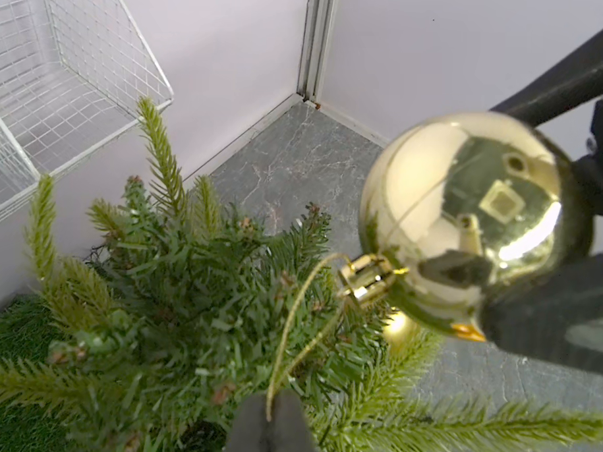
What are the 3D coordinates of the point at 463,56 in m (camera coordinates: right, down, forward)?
(0.230, -0.230, 0.641)

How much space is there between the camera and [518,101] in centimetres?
12.8

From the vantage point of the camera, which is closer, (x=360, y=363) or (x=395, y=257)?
(x=395, y=257)

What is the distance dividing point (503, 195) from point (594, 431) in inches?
5.67

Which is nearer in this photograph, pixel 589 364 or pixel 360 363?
pixel 589 364

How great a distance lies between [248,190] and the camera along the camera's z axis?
668 millimetres

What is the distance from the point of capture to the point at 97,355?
0.12 metres

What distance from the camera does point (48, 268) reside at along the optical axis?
0.19 meters

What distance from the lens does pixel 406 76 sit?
712 mm

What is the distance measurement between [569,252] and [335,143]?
25.85 inches

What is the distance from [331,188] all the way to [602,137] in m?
0.55

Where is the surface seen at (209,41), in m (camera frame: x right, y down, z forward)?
(-0.125, -0.233, 0.565)

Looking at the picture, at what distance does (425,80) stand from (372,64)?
9.3 cm

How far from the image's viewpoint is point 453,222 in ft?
0.34

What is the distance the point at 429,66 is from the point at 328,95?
20.7 cm

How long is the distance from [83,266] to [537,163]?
182mm

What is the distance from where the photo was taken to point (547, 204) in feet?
0.34

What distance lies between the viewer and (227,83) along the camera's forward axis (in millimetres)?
647

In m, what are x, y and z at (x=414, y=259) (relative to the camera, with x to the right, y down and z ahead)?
(0.025, 0.006, 0.105)

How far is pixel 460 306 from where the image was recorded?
10.5cm
